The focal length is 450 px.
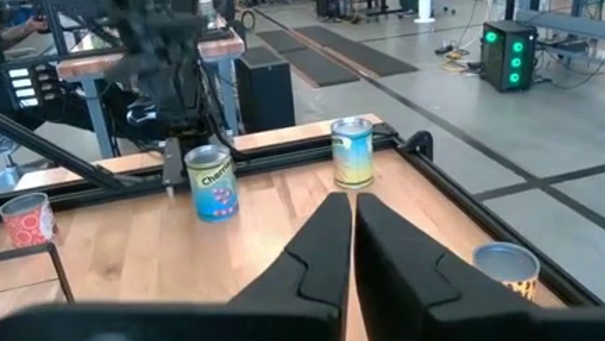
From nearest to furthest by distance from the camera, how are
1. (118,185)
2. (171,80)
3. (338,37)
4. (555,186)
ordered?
(171,80)
(118,185)
(555,186)
(338,37)

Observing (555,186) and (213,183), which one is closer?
(213,183)

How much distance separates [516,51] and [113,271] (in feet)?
11.509

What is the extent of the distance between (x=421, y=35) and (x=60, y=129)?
3872 mm

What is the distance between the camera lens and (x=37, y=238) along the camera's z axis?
0.679m

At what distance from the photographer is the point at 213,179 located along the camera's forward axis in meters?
0.673

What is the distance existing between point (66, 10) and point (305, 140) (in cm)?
50.7

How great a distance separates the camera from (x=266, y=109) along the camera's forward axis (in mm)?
2757

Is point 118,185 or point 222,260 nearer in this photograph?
point 222,260

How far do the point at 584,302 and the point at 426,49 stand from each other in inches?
169.81

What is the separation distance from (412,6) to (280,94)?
3154 millimetres

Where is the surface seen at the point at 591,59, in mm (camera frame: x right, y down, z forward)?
(2530, -972, 3855)

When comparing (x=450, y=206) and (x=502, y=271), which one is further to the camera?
(x=450, y=206)

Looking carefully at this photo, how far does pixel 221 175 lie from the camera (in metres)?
0.679

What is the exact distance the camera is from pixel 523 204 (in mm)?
2083

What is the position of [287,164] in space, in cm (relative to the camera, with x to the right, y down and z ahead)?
(-2.8, -1.3, 84.2)

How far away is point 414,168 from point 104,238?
0.514 meters

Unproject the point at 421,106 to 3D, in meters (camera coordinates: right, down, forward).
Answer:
(0.871, -0.469, 3.294)

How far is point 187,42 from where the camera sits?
1.899 ft

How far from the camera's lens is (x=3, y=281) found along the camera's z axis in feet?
2.016

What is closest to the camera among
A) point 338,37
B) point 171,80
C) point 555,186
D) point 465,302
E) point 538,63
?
point 465,302

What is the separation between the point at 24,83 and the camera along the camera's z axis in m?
1.771

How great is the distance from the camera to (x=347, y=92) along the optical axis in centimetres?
358.7
